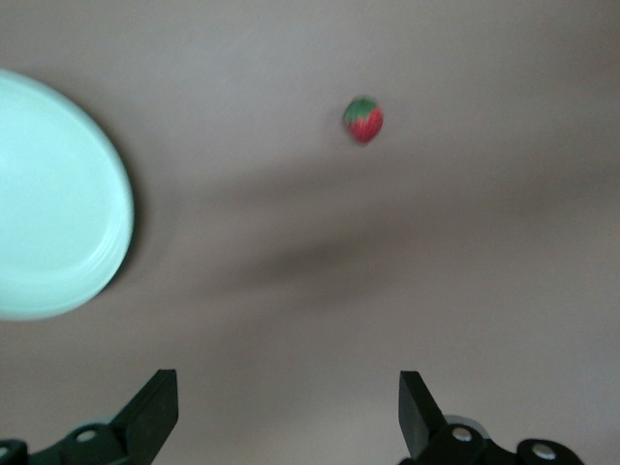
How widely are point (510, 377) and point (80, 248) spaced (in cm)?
46.6

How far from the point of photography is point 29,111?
296 mm

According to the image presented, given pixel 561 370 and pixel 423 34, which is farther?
pixel 561 370

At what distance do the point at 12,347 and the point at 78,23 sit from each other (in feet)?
0.992

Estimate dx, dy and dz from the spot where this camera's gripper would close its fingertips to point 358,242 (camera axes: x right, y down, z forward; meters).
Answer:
(0.054, -0.057, 0.196)

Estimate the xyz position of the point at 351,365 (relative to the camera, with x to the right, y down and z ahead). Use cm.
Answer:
(4.1, 13.7, 39.9)

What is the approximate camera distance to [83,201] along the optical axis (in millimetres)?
324

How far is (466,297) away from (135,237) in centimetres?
33.1

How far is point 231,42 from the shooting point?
0.301 m

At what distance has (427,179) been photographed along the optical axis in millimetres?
349

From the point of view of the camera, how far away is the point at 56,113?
0.294 meters

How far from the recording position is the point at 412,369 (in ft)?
1.338

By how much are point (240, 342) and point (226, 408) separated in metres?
0.082

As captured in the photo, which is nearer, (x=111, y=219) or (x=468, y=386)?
(x=111, y=219)

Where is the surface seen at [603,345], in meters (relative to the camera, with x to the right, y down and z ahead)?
(0.329, 0.123, 0.422)

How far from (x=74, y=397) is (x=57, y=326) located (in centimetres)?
8.2

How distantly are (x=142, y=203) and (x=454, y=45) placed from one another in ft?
0.995

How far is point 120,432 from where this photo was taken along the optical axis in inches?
4.39

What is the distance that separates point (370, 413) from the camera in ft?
1.376

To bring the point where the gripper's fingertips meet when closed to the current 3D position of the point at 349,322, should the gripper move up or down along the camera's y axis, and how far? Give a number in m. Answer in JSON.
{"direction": "down", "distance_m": 0.025}

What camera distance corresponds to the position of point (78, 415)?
0.388 meters

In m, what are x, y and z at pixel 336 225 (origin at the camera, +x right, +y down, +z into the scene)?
(0.022, -0.011, 0.354)

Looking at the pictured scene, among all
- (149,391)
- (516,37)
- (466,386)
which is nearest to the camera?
(149,391)

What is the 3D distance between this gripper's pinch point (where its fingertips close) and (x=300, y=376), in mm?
249

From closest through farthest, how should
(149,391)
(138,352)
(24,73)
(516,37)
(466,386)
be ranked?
(149,391) → (24,73) → (516,37) → (138,352) → (466,386)

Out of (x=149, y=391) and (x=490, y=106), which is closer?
(x=149, y=391)

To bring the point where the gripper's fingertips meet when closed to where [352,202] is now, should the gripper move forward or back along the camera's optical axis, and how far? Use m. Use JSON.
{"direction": "forward", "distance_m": 0.185}
